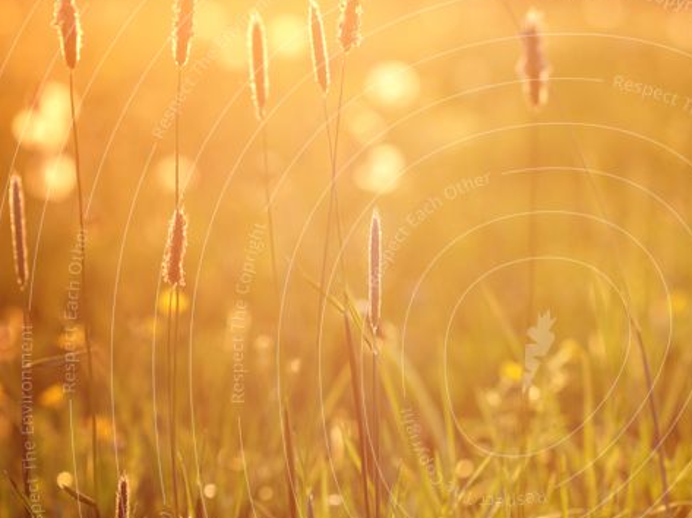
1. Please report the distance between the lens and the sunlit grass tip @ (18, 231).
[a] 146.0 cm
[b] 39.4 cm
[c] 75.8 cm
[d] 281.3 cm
c
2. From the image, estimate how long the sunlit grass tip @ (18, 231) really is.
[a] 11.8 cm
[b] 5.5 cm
b
